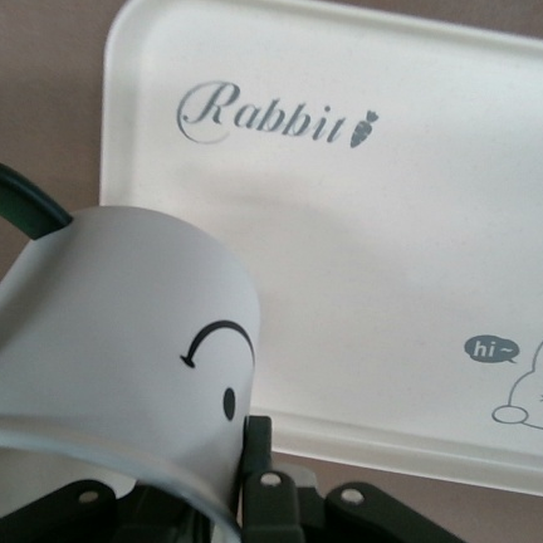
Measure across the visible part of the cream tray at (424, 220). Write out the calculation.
True span ≈ 22.6 cm
Opposite edges: (350, 462), (422, 21)
Span in pixels = √((422 - 350)² + (462 - 21)²) = 447 px
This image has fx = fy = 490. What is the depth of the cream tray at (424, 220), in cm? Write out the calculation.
Depth = focal length × true span / span in pixels = 490 × 22.6 / 447 = 24.8 cm
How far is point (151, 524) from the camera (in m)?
0.096
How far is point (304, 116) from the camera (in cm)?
21.4
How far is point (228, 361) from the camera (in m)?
0.137
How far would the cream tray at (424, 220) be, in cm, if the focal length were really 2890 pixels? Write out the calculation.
Depth = focal length × true span / span in pixels = 2890 × 22.6 / 447 = 146.1 cm
